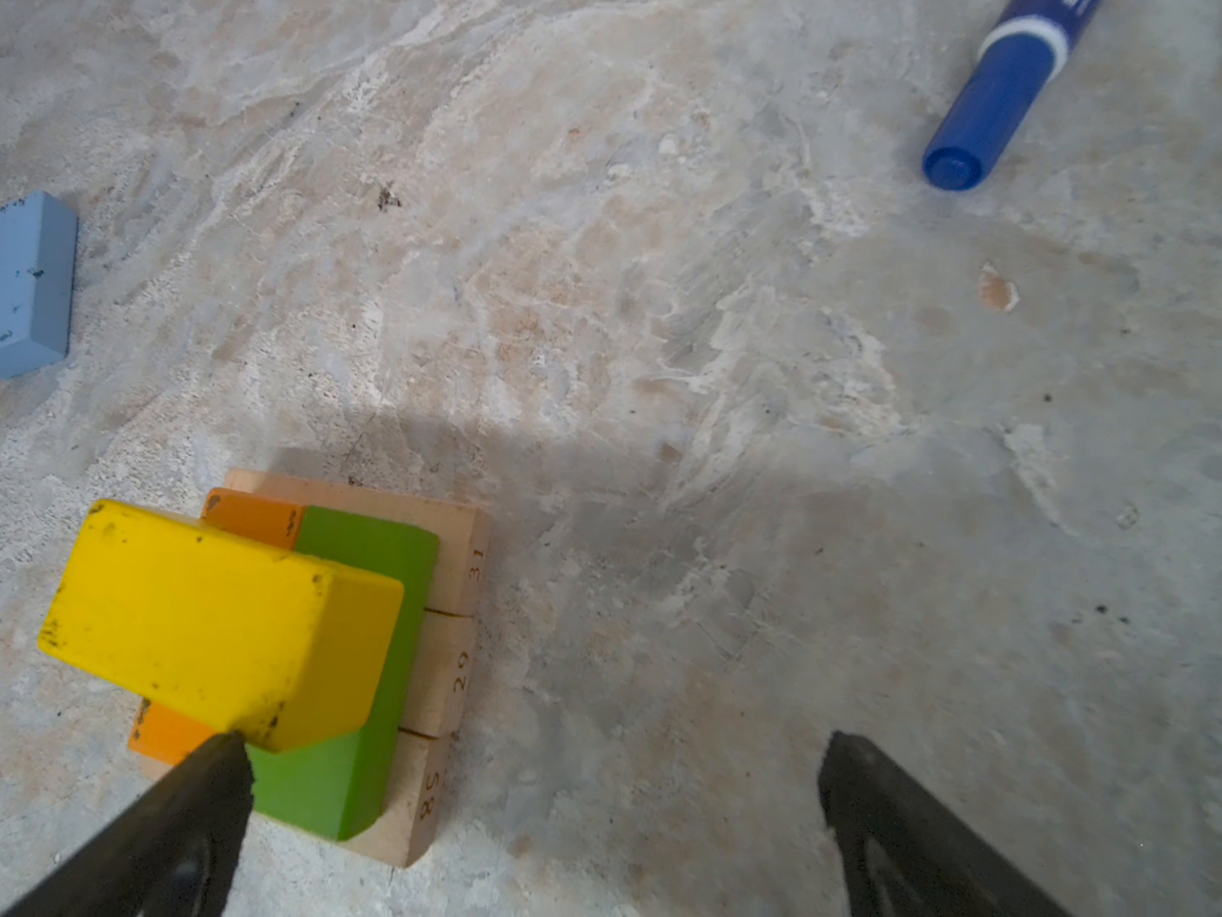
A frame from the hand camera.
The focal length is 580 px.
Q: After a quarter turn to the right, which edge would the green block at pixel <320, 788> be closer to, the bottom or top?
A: top
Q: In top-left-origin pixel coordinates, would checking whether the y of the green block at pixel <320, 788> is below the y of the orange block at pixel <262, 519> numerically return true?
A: no
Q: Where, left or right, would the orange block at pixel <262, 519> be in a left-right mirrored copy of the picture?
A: right
